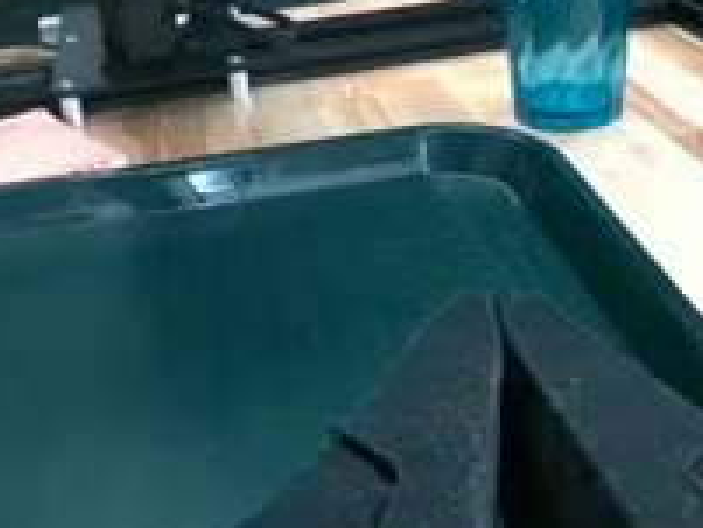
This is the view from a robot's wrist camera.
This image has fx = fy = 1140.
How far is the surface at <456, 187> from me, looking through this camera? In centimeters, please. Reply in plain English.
Seen from the camera, the surface at <456, 187> lies at a depth of 57.5 centimeters.
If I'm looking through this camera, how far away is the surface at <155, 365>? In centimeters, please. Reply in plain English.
The surface at <155, 365> appears at a camera distance of 45.7 centimeters.
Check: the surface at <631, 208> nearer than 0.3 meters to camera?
no
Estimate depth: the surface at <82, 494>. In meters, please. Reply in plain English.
From where the picture was taken, the surface at <82, 494> is about 0.391 meters away.
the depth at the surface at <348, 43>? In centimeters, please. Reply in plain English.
From the lens, the surface at <348, 43> is about 77.8 centimeters away.
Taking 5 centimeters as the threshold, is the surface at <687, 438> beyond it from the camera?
yes
